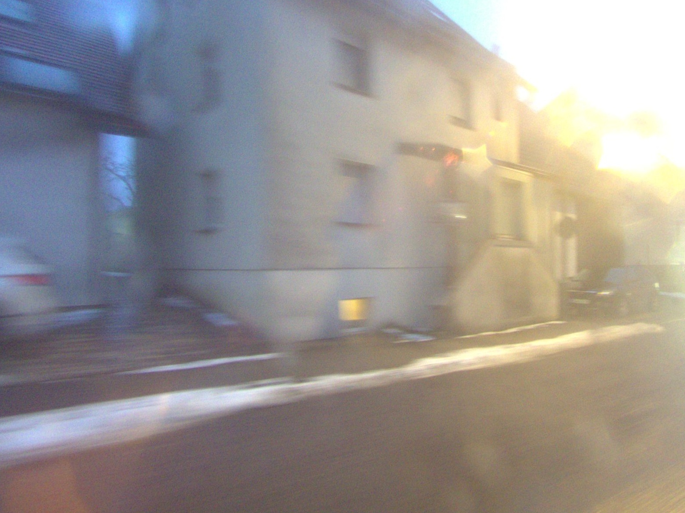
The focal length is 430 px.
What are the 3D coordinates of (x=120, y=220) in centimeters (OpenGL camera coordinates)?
(-836, 132, -1596)

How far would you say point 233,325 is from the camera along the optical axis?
8.18 metres

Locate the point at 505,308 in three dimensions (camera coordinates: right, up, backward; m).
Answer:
(3.78, -1.18, -10.06)

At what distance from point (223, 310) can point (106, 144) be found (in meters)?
4.07

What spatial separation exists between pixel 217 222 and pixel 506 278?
21.7ft

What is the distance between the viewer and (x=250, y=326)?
311 inches

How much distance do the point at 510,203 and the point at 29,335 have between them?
33.4 feet

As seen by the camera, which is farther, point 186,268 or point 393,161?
point 186,268

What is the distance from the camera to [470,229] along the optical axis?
9.19 m

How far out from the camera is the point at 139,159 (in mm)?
13467

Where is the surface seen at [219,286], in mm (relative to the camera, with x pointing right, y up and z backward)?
(-2627, -609, -9049)

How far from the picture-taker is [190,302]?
9.48 m

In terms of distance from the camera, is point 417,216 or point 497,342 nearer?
point 497,342

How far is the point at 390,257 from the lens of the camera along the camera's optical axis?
956 centimetres

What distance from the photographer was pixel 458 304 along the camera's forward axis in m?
8.85

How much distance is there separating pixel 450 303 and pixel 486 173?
10.2 ft

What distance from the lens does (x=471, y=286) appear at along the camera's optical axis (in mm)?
9168

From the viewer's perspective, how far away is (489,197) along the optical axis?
9.74 meters

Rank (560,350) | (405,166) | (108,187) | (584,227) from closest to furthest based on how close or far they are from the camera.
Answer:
(560,350), (108,187), (405,166), (584,227)

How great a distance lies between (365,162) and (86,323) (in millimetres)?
6519

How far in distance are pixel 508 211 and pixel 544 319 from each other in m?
2.85

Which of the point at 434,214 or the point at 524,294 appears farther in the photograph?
the point at 524,294

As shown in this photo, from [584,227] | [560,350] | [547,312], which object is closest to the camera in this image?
[560,350]
